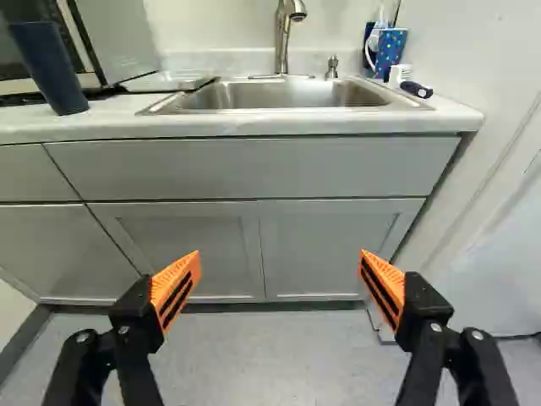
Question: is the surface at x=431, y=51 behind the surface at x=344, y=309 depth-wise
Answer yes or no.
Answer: No.

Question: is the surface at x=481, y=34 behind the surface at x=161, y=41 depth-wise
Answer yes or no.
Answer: No.

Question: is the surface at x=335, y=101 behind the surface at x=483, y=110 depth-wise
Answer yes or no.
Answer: Yes.

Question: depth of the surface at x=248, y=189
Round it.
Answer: ~46 cm.

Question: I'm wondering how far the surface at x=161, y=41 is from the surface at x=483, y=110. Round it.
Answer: ~102 cm.

